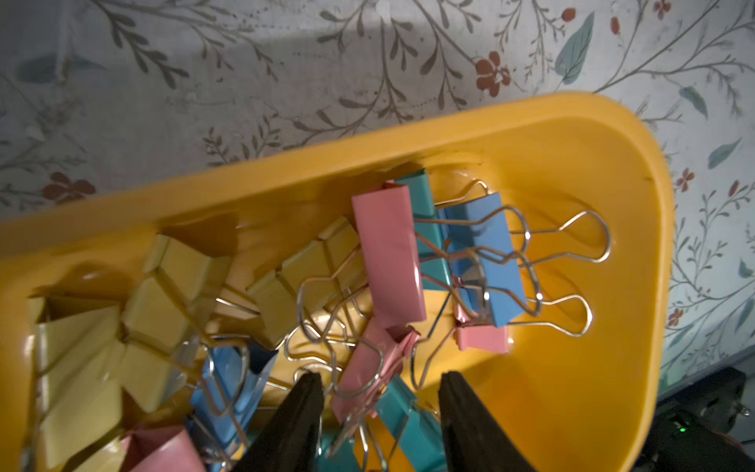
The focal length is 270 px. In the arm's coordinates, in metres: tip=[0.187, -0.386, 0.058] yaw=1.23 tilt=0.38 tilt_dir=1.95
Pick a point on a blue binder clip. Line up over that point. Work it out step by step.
Blue binder clip: pixel (216, 431)
Where the gripper would land: (354, 325)
Gap right in the image ≈ -0.059 m
Gap up in the image ≈ -0.024 m
Image right, in the arm's axes = (cos(yaw), sin(yaw)) = (cos(1.23), sin(1.23)) = (0.334, 0.942)
Image up, in the arm's axes = (-sin(yaw), cos(yaw)) = (-0.942, 0.334)
Move = gap right × image right + gap up × image up = -0.059 × (0.334, 0.942) + (-0.024) × (-0.942, 0.334) = (0.003, -0.064) m
Target = tip + move = (0.187, -0.386) + (0.003, -0.064) = (0.190, -0.450) m
Distance to move = √(0.003² + (-0.064)²) = 0.064 m
Already lined up (within 0.02 m)? 0.064 ≥ 0.02, so no
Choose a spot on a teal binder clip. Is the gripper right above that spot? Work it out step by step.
Teal binder clip: pixel (418, 179)
Where the gripper would land: (354, 325)
Gap right in the image ≈ 0.024 m
Gap up in the image ≈ 0.068 m
Image right, in the arm's axes = (cos(yaw), sin(yaw)) = (cos(1.23), sin(1.23)) = (0.334, 0.942)
Image up, in the arm's axes = (-sin(yaw), cos(yaw)) = (-0.942, 0.334)
Move = gap right × image right + gap up × image up = 0.024 × (0.334, 0.942) + 0.068 × (-0.942, 0.334) = (-0.056, 0.045) m
Target = tip + move = (0.187, -0.386) + (-0.056, 0.045) = (0.131, -0.341) m
Distance to move = √((-0.056)² + 0.045²) = 0.072 m
Lined up (within 0.02 m)? 0.072 ≥ 0.02, so no
